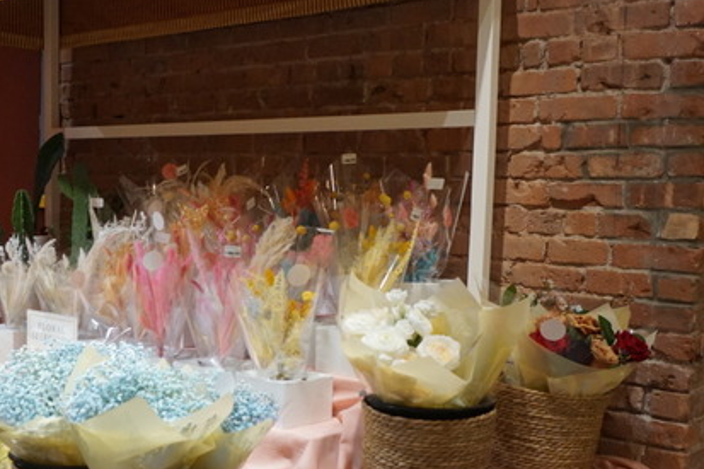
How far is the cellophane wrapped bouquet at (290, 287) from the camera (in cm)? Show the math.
Endpoints: (294, 216), (264, 376)
Physical size ≈ 35.9 cm
Size in the image = √((294 − 264)² + (376 − 216)²) = 163 px
Focal length ≈ 1050 px
Distance = focal length × physical size / size in the image = 1050 × 35.9 / 163 = 231.3 cm
